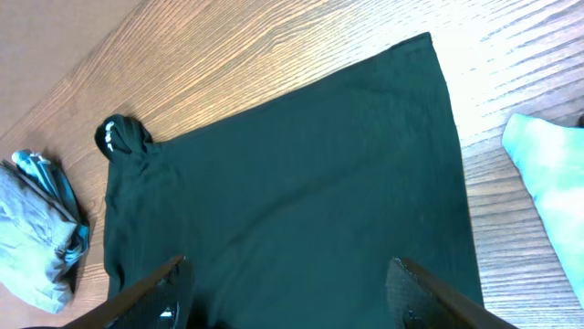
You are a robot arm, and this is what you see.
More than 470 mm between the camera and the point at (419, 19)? No
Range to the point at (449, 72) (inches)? 10.2 in
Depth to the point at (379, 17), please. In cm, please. 28.3 cm
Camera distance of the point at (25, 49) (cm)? 46.8 cm
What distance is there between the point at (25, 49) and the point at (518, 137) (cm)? 66.8 cm
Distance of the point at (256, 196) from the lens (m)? 0.378 m
